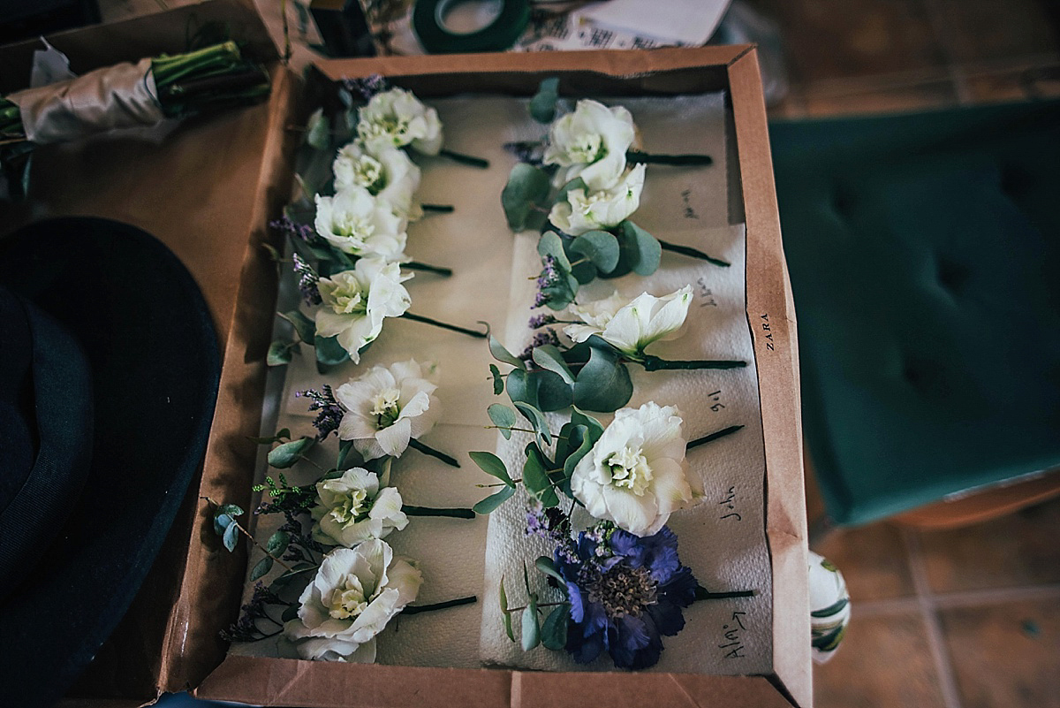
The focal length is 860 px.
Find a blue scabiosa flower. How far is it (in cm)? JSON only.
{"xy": [624, 595], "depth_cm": 40.1}
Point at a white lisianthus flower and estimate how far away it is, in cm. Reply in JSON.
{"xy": [352, 602], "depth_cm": 40.0}
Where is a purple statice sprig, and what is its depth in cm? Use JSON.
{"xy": [255, 617], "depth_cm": 43.0}
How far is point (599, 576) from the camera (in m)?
0.403
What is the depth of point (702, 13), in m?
0.622
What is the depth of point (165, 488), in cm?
41.0
